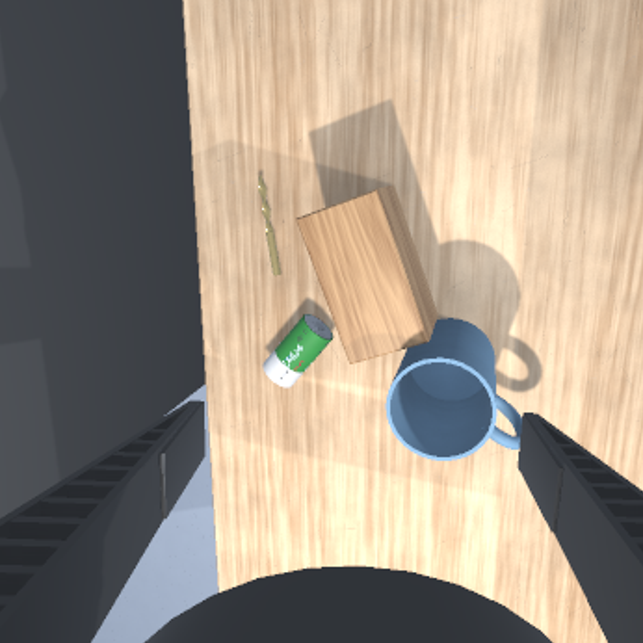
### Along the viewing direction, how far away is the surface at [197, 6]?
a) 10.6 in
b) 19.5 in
b

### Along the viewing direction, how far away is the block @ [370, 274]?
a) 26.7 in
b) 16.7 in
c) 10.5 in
b

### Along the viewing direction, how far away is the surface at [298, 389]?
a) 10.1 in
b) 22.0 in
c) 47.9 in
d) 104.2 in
b

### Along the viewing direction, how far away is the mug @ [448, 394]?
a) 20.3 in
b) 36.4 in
a

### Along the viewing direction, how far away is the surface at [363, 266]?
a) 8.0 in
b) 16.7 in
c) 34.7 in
b

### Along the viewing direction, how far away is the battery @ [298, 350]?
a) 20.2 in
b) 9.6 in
a

